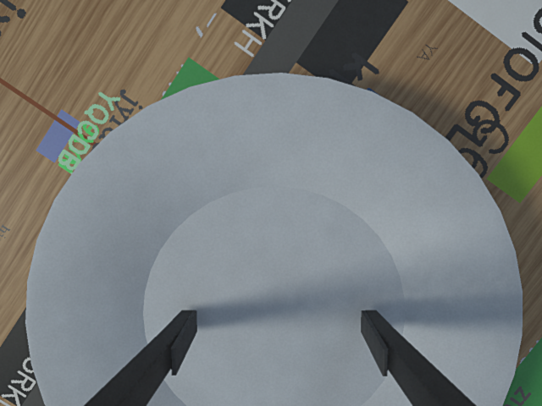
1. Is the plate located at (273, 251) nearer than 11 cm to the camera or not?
No
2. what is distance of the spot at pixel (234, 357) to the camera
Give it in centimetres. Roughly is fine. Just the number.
15
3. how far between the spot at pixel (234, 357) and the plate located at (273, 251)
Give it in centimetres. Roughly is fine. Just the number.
5
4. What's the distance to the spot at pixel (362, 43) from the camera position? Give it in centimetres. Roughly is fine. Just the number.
14
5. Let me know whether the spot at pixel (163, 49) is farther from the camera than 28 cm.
No
